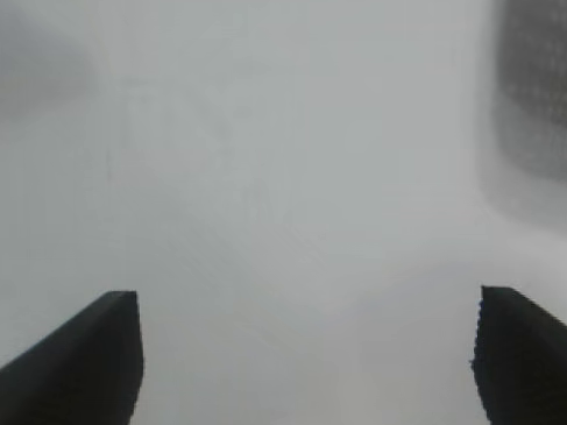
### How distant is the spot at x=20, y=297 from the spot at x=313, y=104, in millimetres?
197 millimetres.

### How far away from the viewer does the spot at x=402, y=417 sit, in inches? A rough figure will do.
14 inches.

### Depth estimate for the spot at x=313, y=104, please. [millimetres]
320 millimetres.

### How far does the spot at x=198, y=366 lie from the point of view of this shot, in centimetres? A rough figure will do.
36 centimetres.

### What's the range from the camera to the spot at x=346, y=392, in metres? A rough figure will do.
0.36 metres.

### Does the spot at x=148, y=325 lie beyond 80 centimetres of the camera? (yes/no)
No.

